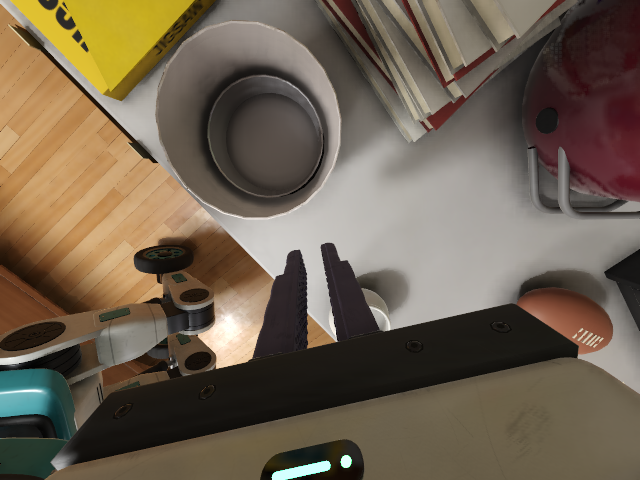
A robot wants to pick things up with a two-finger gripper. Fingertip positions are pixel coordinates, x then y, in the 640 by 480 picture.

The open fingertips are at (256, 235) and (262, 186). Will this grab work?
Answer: Yes

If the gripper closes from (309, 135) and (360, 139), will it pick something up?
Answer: Yes

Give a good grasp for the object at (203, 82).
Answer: [[260, 78], [264, 7]]

